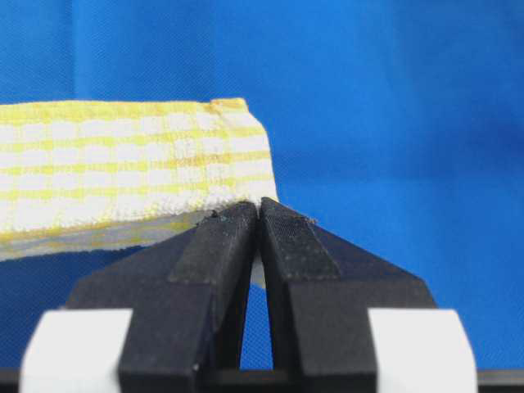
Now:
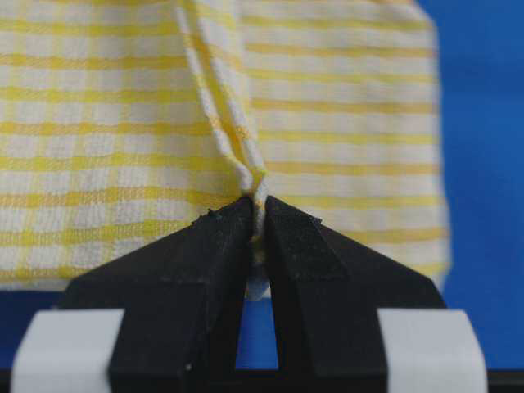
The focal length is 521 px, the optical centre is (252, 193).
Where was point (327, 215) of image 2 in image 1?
hidden
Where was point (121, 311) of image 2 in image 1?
on the gripper
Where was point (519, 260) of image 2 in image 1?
hidden
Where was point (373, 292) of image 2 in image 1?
on the gripper
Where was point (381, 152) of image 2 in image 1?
hidden
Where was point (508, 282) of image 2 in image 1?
hidden
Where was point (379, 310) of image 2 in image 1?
on the gripper
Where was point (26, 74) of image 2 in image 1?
out of view
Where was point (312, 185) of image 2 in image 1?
hidden
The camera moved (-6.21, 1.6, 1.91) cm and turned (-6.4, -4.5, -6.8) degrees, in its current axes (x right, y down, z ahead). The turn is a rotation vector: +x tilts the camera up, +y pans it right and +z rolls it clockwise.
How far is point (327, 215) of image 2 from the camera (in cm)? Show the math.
Same point in image 1: hidden, so can't triangulate
Depth: about 19.7 cm
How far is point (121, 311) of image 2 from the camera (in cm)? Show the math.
Same point in image 1: it moves with the camera, so can't triangulate
Depth: about 8.0 cm
